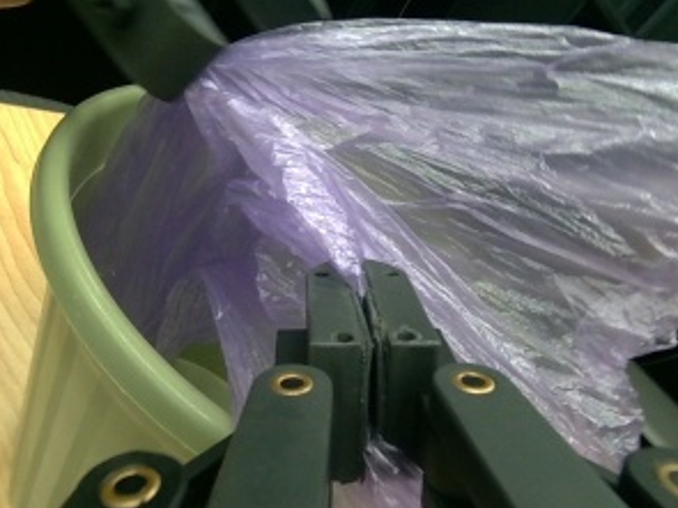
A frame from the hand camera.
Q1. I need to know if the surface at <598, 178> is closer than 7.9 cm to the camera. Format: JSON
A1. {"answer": false}

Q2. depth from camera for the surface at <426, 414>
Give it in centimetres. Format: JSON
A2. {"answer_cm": 7.4}

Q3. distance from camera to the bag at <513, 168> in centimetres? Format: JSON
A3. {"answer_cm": 16.5}

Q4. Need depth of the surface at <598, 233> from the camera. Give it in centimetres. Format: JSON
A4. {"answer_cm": 16.2}

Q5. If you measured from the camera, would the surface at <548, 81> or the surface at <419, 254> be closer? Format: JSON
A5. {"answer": "surface at <419, 254>"}

